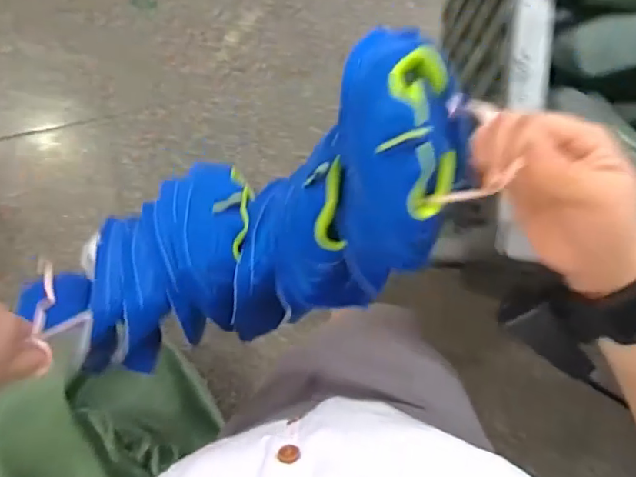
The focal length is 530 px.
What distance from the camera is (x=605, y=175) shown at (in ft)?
0.940

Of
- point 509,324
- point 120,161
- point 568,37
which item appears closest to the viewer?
point 509,324

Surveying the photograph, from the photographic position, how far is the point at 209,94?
1422mm

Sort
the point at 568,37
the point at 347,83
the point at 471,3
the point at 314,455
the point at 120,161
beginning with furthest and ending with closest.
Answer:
the point at 120,161
the point at 471,3
the point at 568,37
the point at 347,83
the point at 314,455

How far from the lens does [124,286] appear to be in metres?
0.515

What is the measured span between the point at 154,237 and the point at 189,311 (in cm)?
8.3

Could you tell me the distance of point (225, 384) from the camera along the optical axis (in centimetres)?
136.5

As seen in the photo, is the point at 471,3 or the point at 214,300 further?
the point at 471,3

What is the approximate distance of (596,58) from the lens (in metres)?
0.591

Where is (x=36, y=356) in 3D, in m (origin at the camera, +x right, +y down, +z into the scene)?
(-0.240, 0.101, 0.451)

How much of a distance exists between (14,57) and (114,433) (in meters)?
1.046

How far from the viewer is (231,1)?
1.434 meters

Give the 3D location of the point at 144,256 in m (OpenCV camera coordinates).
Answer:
(-0.172, 0.018, 0.526)

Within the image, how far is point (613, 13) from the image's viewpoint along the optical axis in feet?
1.956

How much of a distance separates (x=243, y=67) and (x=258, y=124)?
0.506 feet

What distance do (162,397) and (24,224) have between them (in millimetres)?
671

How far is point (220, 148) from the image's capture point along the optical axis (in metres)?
1.412

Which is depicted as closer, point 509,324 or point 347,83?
point 509,324

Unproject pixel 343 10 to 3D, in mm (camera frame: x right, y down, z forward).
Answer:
(72, -651, 1520)

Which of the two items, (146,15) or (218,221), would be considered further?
(146,15)

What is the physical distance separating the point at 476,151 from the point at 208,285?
0.281 metres

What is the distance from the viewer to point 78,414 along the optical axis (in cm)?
97.7

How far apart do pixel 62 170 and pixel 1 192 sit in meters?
0.172
